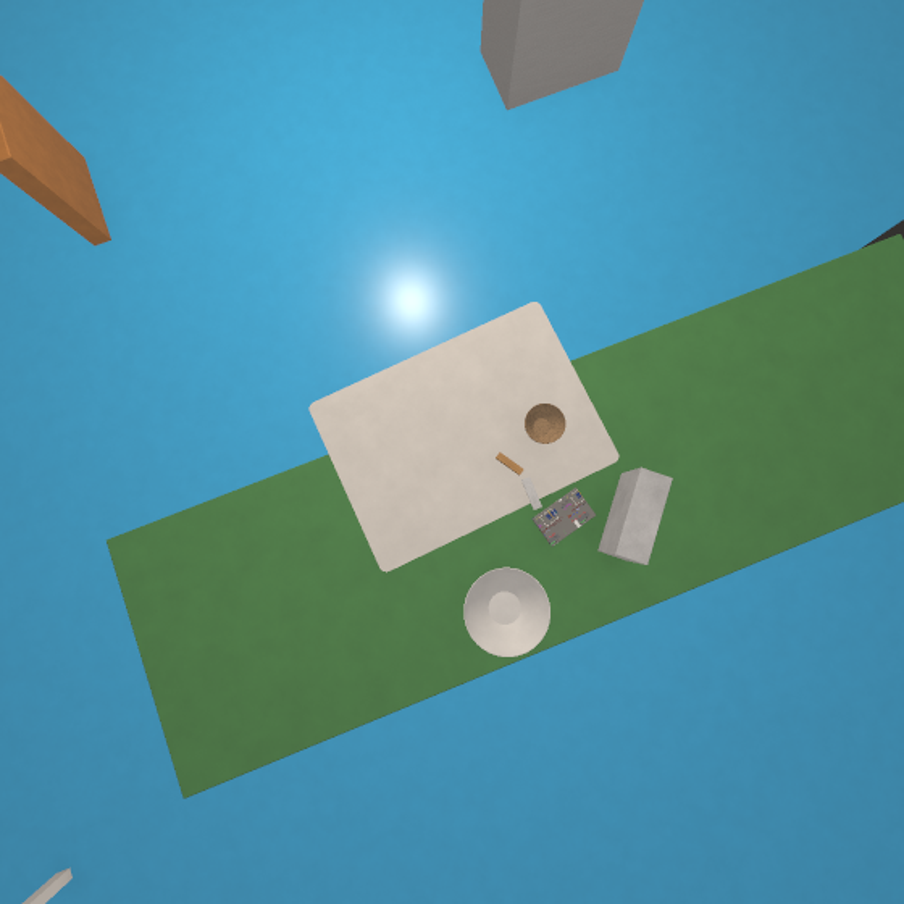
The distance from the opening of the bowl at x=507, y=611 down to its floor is 44 mm.
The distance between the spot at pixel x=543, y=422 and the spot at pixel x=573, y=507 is 185 mm.
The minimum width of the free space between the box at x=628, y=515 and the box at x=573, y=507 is 27 mm.
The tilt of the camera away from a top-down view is 8°.
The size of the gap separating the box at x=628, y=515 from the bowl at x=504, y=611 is 136 mm.
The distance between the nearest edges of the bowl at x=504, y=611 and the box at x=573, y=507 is 78 mm.
